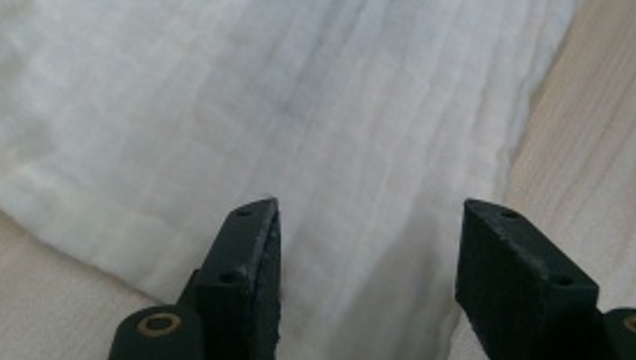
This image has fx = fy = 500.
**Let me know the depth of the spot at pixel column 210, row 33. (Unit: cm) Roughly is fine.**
The depth is 14 cm.

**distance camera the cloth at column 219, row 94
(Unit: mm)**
It's 134 mm away.

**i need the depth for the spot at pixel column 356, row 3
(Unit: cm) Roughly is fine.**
The camera is 15 cm from the spot at pixel column 356, row 3.

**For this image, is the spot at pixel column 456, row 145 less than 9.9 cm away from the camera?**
no

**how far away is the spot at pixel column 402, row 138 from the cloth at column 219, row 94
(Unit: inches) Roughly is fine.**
Looks like 2 in.

